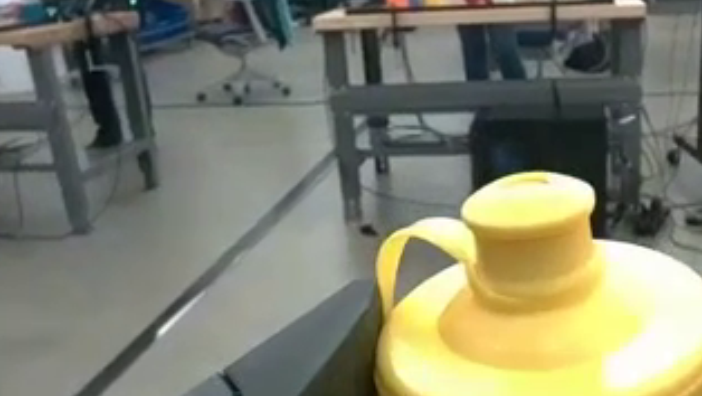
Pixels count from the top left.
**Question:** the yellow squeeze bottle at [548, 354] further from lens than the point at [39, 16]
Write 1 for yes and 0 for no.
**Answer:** 0

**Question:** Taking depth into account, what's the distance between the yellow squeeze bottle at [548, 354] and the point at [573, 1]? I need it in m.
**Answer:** It's about 2.59m.

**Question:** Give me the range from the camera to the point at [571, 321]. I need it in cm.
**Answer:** About 8cm.

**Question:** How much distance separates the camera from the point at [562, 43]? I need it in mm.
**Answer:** Estimated at 3302mm.

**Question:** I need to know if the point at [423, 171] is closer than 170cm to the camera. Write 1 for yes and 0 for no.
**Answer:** 0

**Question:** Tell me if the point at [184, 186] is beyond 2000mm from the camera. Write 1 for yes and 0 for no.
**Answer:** 1

